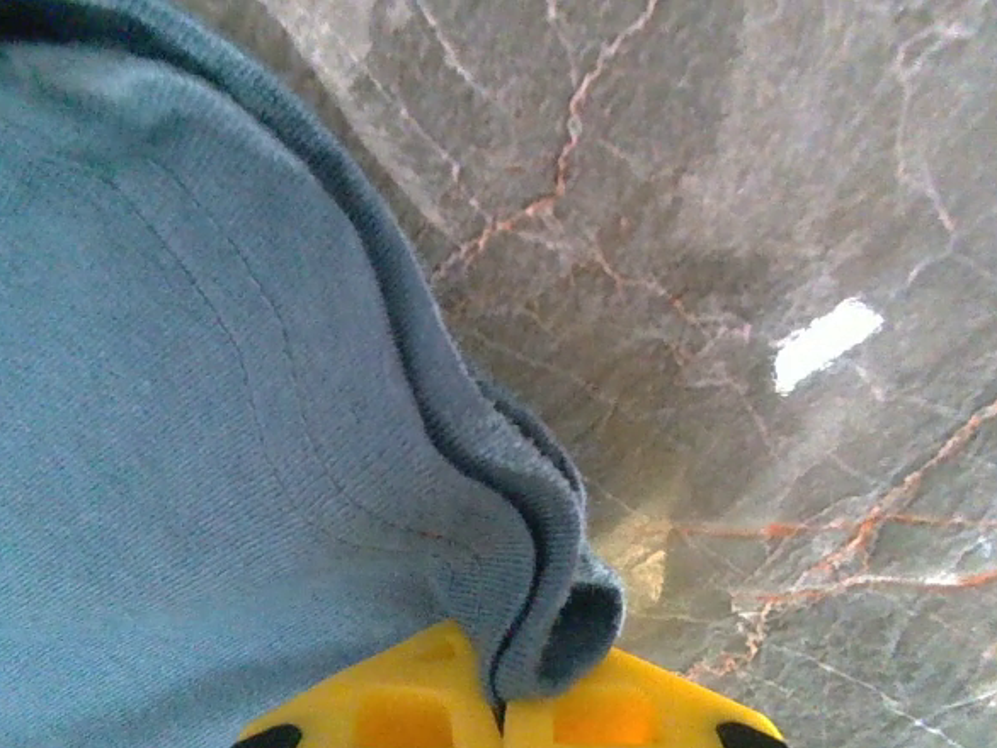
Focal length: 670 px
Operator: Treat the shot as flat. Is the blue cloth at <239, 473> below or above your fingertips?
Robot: Above.
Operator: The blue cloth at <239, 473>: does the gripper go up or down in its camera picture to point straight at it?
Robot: Up.
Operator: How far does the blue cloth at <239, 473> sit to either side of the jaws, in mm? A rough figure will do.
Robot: 33mm to the left.
